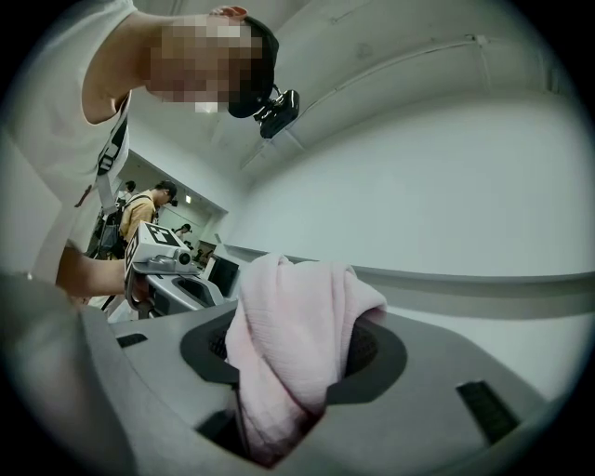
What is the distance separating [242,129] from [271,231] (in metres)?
2.006

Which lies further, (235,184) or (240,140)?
(235,184)

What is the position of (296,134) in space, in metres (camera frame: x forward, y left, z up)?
(1.763, -0.038, 1.419)

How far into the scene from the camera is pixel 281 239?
1.289 meters

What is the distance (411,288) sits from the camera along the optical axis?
0.558 metres

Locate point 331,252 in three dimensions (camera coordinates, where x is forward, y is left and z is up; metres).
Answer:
(0.840, -0.232, -0.114)

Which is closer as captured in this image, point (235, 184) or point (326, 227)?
point (326, 227)

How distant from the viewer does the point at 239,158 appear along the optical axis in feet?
9.388

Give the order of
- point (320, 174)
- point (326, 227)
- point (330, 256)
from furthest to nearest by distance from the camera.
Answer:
point (320, 174)
point (326, 227)
point (330, 256)

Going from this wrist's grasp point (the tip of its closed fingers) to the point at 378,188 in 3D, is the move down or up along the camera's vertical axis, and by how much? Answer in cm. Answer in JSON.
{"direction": "up", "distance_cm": 34.2}

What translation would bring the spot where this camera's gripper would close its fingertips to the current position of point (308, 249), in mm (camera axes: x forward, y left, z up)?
(884, -111, -59)

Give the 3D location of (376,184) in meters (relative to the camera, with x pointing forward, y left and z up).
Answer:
(0.816, -0.539, 0.322)

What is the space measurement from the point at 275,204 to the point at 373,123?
1441 mm

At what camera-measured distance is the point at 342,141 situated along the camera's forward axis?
1.343m

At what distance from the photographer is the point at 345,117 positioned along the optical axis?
52.14 inches

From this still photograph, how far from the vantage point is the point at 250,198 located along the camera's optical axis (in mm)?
2711

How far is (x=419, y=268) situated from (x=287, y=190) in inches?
59.88

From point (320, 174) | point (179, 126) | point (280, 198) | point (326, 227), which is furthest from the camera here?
point (179, 126)

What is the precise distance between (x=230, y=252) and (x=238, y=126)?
2300 millimetres

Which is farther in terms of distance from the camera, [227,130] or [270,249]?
[227,130]

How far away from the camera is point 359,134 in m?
1.191

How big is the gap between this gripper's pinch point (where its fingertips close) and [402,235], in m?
0.713

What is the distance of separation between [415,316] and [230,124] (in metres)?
3.239

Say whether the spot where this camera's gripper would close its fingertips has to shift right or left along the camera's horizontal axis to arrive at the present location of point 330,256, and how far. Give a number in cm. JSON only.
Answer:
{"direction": "right", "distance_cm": 23.1}

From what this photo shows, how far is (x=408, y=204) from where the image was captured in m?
0.612

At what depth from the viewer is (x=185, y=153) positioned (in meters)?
2.175

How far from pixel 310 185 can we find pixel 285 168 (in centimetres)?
97.3
